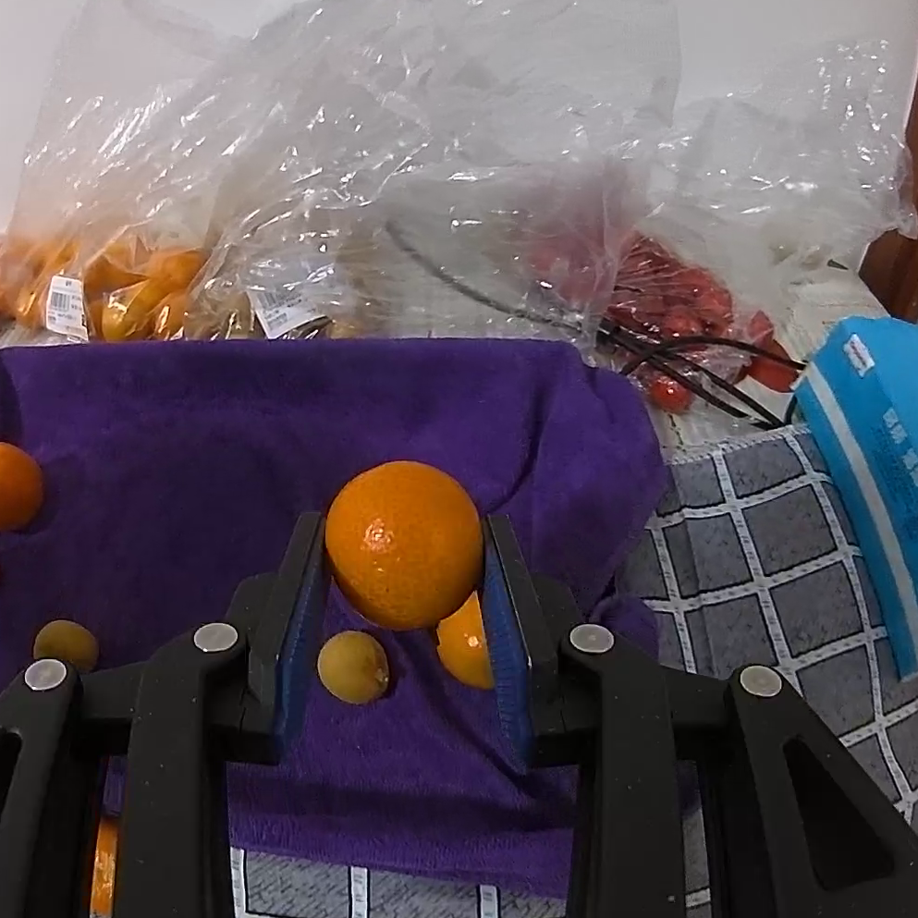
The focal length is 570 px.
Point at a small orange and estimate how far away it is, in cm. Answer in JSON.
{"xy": [405, 551], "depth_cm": 9.9}
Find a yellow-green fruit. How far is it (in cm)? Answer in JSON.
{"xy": [348, 664], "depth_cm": 16.9}
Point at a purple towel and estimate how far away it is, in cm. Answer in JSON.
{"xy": [185, 459], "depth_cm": 25.5}
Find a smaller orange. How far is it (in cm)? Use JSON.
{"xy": [462, 635], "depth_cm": 16.8}
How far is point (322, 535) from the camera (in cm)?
10.9
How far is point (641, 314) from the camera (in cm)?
27.3
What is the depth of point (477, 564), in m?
0.105
